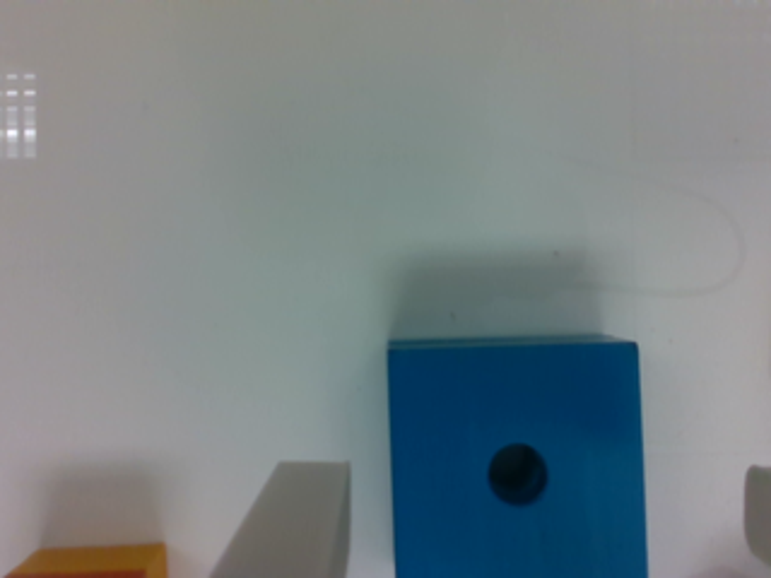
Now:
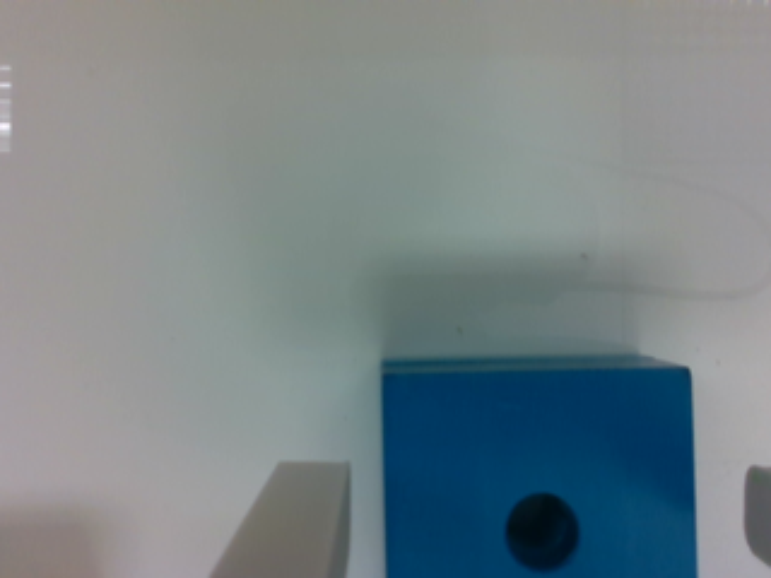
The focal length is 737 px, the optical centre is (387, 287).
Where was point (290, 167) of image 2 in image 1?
[312, 181]
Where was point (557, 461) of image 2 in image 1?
[530, 417]
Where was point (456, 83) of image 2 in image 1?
[449, 110]
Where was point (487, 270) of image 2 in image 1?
[476, 265]
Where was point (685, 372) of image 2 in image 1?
[633, 345]
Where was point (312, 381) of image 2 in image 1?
[331, 357]
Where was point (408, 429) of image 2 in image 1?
[409, 393]
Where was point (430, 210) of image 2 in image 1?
[428, 216]
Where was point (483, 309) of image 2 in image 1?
[472, 297]
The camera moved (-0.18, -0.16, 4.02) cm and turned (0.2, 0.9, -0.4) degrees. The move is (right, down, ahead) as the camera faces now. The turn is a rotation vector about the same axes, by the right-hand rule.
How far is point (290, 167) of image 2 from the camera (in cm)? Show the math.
Same point in image 1: (312, 181)
Lens distortion: small
Without the rotation = (312, 181) rotated by (-0.2, -0.9, 0.4) degrees = (301, 183)
Parallax in y = 183 - 167 = 16 px
Pixels from centre = 183 - 287 = -104 px
Depth = (focal length * move down - pixels from centre * move ahead) / parallax = (737 * (-0.16) - (-104) * 4.02) / 16 = (-117.92 - (-418.08)) / 16 = 300.16 / 16 = 18.8 cm
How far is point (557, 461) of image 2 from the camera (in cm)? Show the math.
Same point in image 1: (530, 417)
Lens distortion: small
Without the rotation = (530, 417) rotated by (-0.2, -0.9, 0.4) degrees = (517, 420)
Parallax in y = 420 - 461 = -41 px
Pixels from centre = 420 - 287 = 133 px
Depth = (focal length * move down - pixels from centre * move ahead) / parallax = (737 * (-0.16) - 133 * 4.02) / (-41) = (-117.92 - 534.66) / (-41) = -652.58 / (-41) = 15.9 cm
